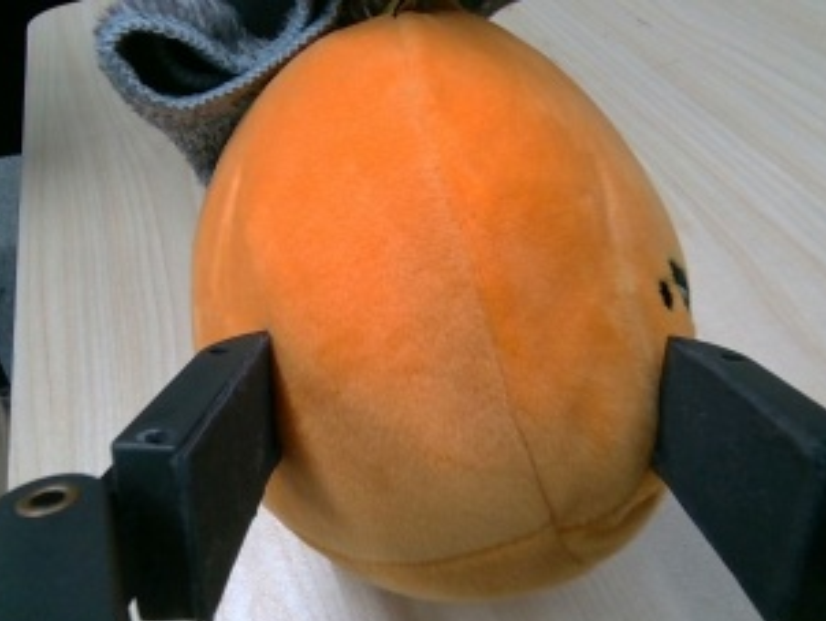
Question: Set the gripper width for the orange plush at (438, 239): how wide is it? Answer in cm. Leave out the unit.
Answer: 7.3

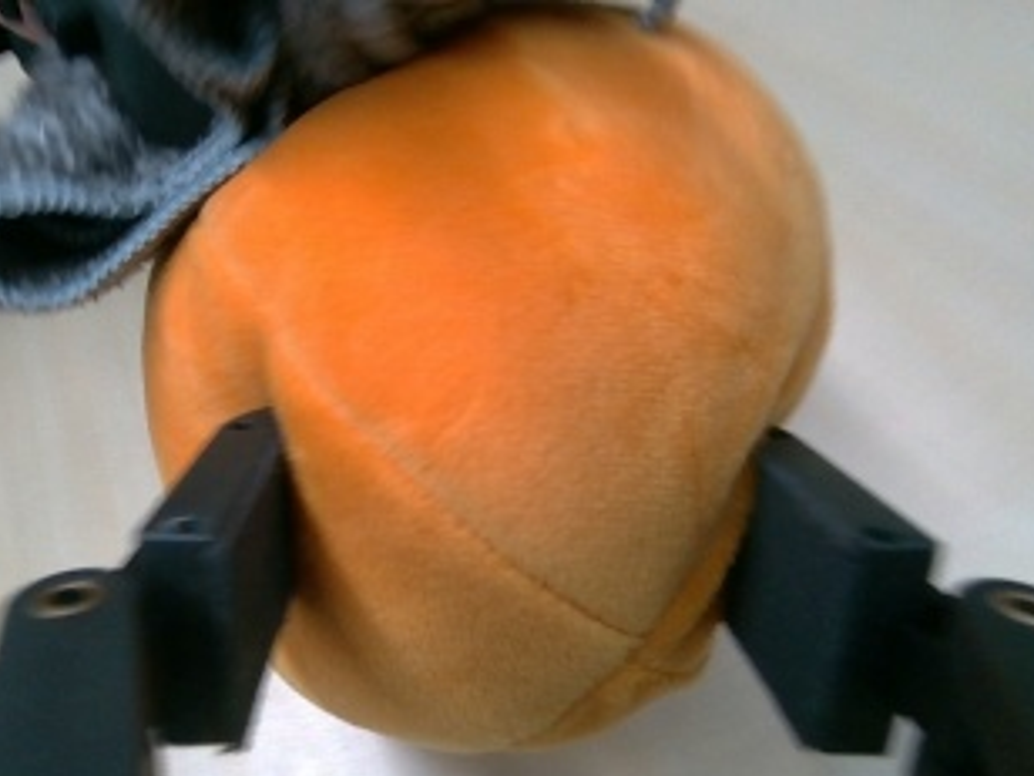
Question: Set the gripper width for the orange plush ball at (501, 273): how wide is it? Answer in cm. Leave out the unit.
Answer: 7.0

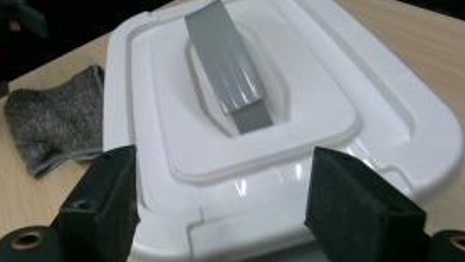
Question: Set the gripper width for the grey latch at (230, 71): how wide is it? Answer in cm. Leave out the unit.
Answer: 2.5

